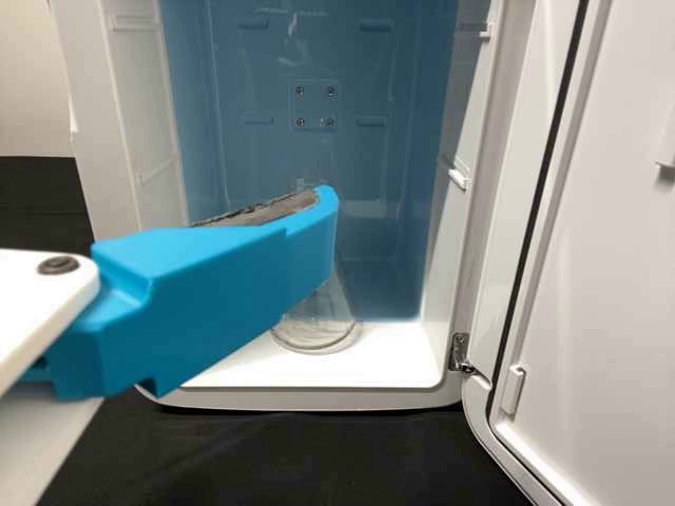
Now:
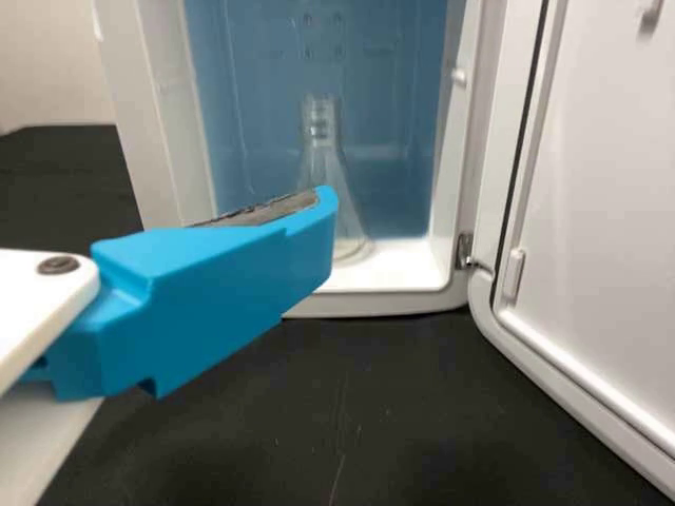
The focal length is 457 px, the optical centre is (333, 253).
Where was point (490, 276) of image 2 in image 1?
[488, 385]
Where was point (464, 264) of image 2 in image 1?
[459, 365]
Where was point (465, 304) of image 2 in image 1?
[459, 403]
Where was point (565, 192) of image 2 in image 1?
[570, 321]
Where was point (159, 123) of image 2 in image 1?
[139, 218]
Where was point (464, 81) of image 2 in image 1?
[463, 185]
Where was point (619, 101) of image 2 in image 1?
[632, 245]
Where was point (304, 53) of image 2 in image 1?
[295, 122]
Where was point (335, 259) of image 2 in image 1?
[322, 346]
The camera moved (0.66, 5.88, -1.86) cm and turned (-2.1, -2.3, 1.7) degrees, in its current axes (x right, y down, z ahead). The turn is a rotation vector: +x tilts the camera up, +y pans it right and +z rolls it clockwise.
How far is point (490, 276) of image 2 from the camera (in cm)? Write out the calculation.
Match in image 1: (488, 385)
Lens distortion: small
Corrected for the turn = (488, 385) rotated by (2.1, 2.3, -1.7) degrees = (511, 364)
Parallax in y = 364 - 276 = 88 px
Pixels from centre = 364 - 253 = 111 px
Depth = (focal length * move down - pixels from centre * move ahead) / parallax = (457 * 5.88 - 111 * (-1.86)) / 88 = (2687.16 - (-206.46)) / 88 = 2893.62 / 88 = 32.9 cm
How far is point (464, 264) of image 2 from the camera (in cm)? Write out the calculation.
Match in image 1: (459, 365)
Lens distortion: small
Corrected for the turn = (459, 365) rotated by (2.1, 2.3, -1.7) degrees = (481, 345)
Parallax in y = 345 - 264 = 81 px
Pixels from centre = 345 - 253 = 92 px
Depth = (focal length * move down - pixels from centre * move ahead) / parallax = (457 * 5.88 - 92 * (-1.86)) / 81 = (2687.16 - (-171.12)) / 81 = 2858.28 / 81 = 35.3 cm
